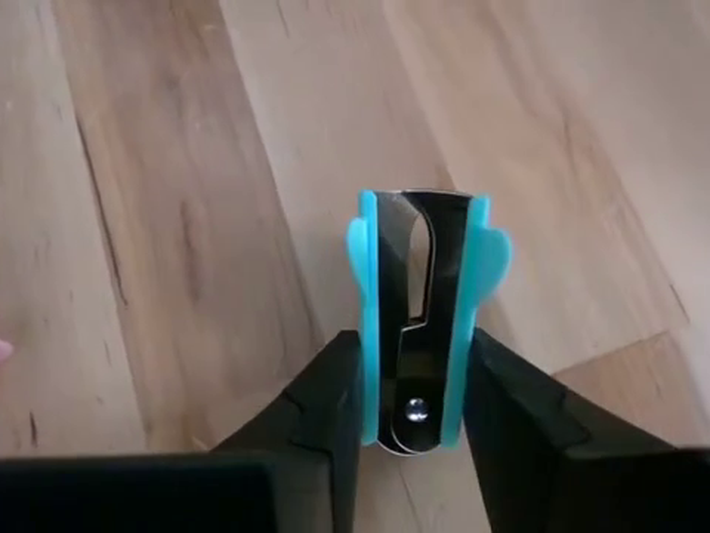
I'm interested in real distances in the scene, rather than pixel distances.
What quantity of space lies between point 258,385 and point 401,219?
50 millimetres

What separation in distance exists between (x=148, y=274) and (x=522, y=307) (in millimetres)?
91

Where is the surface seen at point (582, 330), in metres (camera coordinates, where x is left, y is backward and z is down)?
(-0.056, -0.115, 0.016)

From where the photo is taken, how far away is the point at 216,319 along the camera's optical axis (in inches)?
4.46

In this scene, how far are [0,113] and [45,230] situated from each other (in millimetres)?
35

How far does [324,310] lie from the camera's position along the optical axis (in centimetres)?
11.5

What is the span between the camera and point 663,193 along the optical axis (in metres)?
0.125

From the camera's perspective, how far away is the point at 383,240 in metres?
0.098

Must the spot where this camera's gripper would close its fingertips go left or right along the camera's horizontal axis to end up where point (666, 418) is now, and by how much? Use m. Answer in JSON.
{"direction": "right", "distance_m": 0.060}

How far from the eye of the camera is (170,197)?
12.0 centimetres

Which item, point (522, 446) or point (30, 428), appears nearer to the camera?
point (522, 446)

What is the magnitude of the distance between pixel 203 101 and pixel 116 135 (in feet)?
0.078

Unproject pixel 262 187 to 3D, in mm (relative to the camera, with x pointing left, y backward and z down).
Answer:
(23, -122, -20)

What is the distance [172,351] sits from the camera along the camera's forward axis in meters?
0.111

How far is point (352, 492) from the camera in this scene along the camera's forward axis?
8.5cm

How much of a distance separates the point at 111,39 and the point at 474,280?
11.7 cm

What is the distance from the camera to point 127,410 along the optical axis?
10.8cm

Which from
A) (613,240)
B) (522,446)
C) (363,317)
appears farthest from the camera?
(613,240)

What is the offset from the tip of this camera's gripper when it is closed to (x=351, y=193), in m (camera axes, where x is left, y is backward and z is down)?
(0.015, -0.014, -0.037)

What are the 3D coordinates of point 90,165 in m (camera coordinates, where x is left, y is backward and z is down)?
(0.066, -0.122, -0.026)

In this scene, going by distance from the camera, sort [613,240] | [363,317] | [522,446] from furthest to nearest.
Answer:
[613,240]
[363,317]
[522,446]

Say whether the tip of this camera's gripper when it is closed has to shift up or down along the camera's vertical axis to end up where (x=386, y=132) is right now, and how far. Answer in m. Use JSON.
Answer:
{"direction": "up", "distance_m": 0.054}

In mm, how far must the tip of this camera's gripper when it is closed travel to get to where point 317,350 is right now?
23

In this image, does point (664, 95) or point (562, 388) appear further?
point (664, 95)

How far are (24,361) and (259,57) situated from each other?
0.095 meters

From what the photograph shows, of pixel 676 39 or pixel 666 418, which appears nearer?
pixel 666 418

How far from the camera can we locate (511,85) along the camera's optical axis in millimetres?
132
